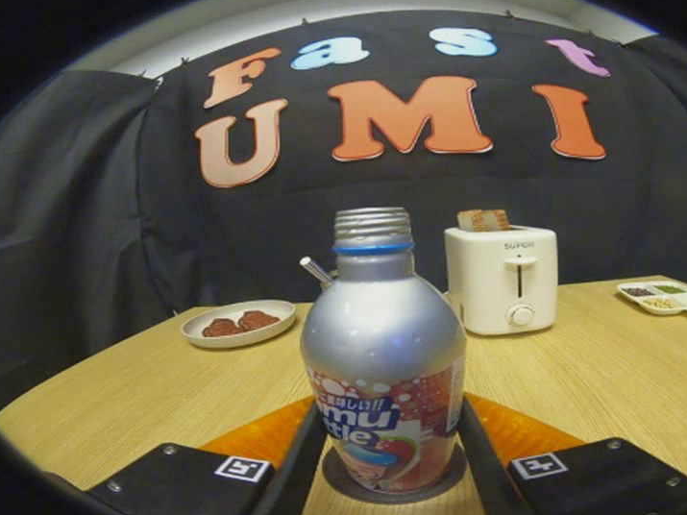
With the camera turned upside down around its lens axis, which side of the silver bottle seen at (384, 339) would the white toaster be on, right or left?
left
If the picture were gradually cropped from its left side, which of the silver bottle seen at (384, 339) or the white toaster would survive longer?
the white toaster
